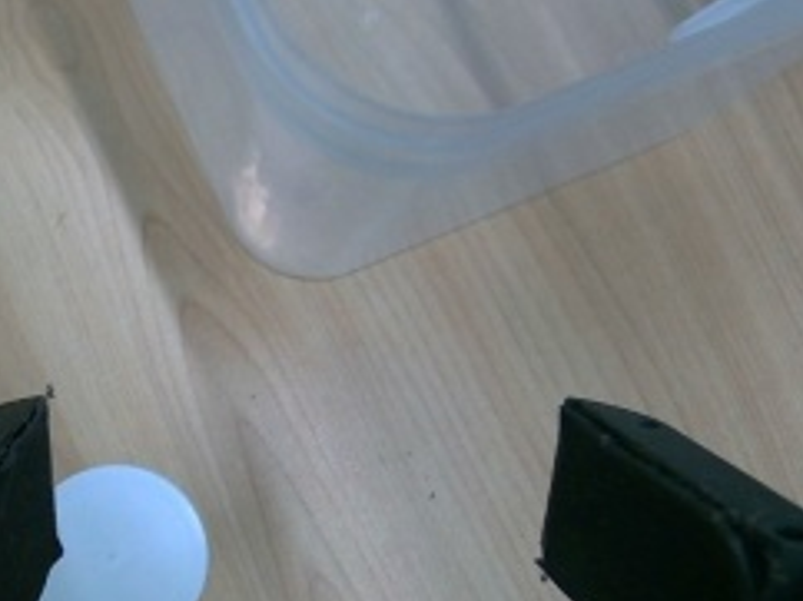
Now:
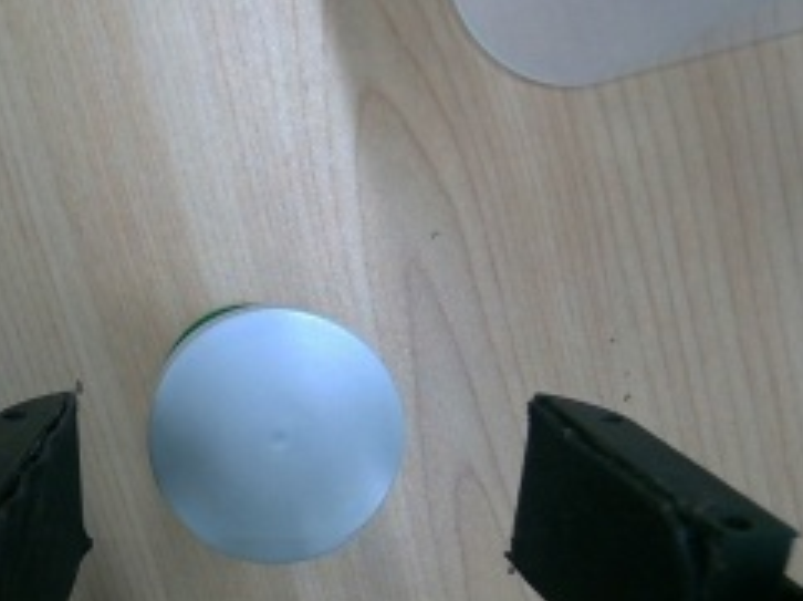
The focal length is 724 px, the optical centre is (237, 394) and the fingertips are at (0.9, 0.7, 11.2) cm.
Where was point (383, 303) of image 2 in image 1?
[223, 452]
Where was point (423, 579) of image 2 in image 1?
out of view
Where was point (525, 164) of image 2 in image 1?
[312, 335]
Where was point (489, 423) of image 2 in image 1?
[327, 534]
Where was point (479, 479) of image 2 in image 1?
[328, 580]
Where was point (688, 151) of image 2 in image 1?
[430, 307]
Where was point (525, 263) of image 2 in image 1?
[328, 406]
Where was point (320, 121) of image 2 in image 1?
[152, 327]
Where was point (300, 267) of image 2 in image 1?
[153, 434]
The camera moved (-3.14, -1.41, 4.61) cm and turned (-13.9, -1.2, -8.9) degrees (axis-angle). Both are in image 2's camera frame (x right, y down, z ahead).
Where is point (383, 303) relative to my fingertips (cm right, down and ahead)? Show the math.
Match in image 1: (223, 452)
Lens distortion: small
Corrected for the turn = (223, 452) rotated by (13.9, 1.2, 8.9) degrees = (243, 274)
Parallax in x = 243 - 383 = -140 px
Pixels from centre = 243 - 237 = 6 px
Depth = (focal length × move right - pixels from centre × move ahead) / parallax = (724 × (-3.14) - 6 × 4.61) / (-140) = (-2273.36 - 27.66) / (-140) = -2301.02 / (-140) = 16.4 cm
Right of the camera = (x - centre x) × depth / focal length = (383 - 237) × 16.4 / 724 = 3.3 cm
Down from the camera = (y - centre y) × depth / focal length = (303 - 394) × 16.4 / 724 = -2.1 cm
Offset = (right, down, depth) - fingertips = (3.3, -2.1, 16.4) - (0.9, 0.7, 11.2) = (2.4, -2.8, 5.2) cm
If I closed now, would that point be between the fingertips? no
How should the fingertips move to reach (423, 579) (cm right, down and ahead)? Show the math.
Match in image 1: out of view, so can't triangulate
Depth ≈ 17.5 cm
Right of the camera = (x - centre x) × depth / focal length = (423 - 237) × 17.5 / 724 = 4.5 cm
Down from the camera = (y - centre y) × depth / focal length = (579 - 394) × 17.5 / 724 = 4.5 cm
Offset = (right, down, depth) - fingertips = (4.5, 4.5, 17.5) - (0.9, 0.7, 11.2) = (3.6, 3.8, 6.3) cm
If I closed now, would that point be between the fingertips? no
